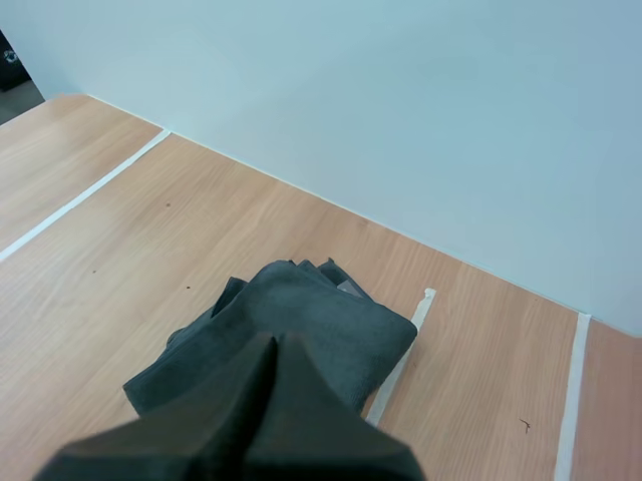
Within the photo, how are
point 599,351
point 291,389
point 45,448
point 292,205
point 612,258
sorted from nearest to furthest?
point 291,389
point 45,448
point 612,258
point 599,351
point 292,205

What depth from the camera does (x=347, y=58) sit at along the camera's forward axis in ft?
1.169

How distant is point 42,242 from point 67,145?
0.179m

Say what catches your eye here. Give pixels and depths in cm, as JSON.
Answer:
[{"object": "counter", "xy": [121, 260], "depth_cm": 44.6}, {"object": "dark grey cloth towel", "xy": [300, 311], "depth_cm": 39.2}]

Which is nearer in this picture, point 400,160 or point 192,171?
point 400,160

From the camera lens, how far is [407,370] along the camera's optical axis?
0.386 m

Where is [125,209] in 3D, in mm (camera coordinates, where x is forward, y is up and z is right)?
(492, 43, -255)

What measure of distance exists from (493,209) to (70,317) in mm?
451

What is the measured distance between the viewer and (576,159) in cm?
31.8

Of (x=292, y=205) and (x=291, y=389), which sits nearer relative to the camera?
(x=291, y=389)

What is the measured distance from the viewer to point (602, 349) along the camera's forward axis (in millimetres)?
408

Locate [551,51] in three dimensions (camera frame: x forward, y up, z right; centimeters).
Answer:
(27.3, 13.7, 16.0)

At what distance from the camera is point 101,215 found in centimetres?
48.3

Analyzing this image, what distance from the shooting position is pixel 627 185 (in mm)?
312

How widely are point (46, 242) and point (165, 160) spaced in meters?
0.182

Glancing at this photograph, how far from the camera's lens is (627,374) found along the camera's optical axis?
0.394 metres

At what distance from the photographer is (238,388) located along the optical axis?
0.078 meters

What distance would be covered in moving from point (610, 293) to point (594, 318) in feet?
0.159
